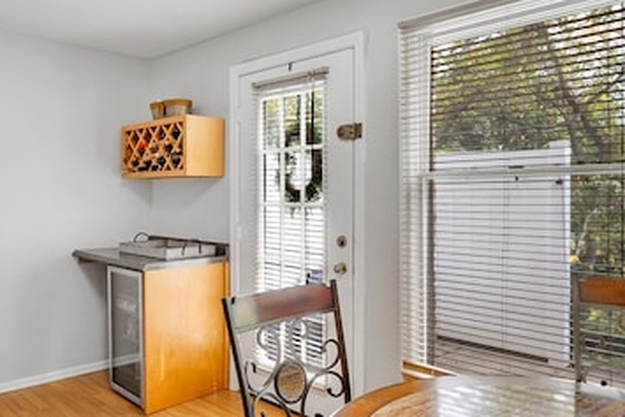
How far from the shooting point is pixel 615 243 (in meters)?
2.07

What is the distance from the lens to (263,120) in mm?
3310

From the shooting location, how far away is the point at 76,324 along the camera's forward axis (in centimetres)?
375

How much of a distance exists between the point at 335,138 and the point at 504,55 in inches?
37.1

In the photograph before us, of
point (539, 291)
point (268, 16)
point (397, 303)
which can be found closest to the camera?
point (539, 291)

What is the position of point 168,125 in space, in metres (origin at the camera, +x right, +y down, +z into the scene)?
(-0.98, -0.56, 3.50)

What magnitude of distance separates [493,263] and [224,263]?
1.79 meters

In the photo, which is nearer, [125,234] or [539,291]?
[539,291]

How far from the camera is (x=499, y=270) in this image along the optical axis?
2.35 m

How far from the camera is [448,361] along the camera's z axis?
2.49 m

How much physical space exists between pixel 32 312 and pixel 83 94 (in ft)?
5.22

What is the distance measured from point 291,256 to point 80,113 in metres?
1.93

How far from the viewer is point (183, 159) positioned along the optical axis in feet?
11.1

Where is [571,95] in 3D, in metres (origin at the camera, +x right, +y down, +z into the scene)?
(0.98, -0.43, 2.14)

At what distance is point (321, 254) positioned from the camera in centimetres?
302

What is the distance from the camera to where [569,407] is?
1.40 m

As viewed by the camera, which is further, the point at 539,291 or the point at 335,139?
the point at 335,139

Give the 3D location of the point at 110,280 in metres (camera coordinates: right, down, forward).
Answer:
(-1.35, 0.48, 3.42)

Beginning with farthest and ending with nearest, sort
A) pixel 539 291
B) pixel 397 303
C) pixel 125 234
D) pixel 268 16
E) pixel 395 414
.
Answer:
pixel 125 234, pixel 268 16, pixel 397 303, pixel 539 291, pixel 395 414

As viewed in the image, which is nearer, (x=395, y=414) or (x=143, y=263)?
(x=395, y=414)

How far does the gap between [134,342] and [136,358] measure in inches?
3.8

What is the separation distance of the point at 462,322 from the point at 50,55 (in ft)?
10.3

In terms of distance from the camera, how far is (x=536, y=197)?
2.24m
